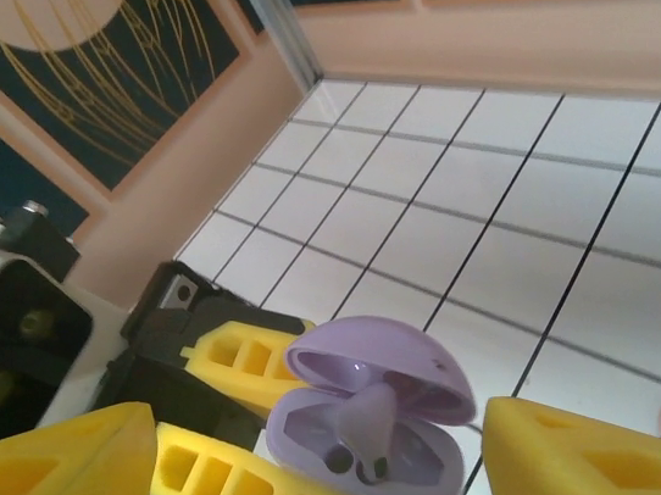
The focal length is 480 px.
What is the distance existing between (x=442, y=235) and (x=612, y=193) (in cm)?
16.8

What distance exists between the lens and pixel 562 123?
21.99 inches

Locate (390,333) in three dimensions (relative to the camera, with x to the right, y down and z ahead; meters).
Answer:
(0.014, 0.021, 0.116)

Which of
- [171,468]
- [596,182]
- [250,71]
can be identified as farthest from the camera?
[250,71]

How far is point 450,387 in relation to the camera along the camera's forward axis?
10.7 cm

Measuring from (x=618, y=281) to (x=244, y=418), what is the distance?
0.387m

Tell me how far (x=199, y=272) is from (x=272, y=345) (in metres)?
0.551

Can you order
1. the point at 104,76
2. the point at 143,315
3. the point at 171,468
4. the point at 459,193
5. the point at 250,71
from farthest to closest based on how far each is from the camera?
the point at 250,71 → the point at 104,76 → the point at 459,193 → the point at 143,315 → the point at 171,468

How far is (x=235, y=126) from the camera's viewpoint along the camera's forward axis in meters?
0.810

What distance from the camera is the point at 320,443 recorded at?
4.59 inches

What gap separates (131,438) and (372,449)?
0.053m

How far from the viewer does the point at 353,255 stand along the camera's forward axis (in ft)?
1.881

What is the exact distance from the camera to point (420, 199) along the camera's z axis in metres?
0.582

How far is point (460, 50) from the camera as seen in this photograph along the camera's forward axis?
26.20 inches

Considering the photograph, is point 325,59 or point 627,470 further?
point 325,59

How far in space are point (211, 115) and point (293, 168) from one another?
0.577 feet

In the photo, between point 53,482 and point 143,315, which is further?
point 143,315

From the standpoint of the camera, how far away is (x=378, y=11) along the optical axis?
692mm

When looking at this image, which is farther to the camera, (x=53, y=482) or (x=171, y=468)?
(x=171, y=468)

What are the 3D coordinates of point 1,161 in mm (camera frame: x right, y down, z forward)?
(-409, -107, 575)

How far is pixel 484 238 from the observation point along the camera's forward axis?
0.512 metres

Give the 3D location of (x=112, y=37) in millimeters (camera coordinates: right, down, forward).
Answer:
(-294, -284, 632)

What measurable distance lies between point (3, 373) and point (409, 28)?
0.694 m
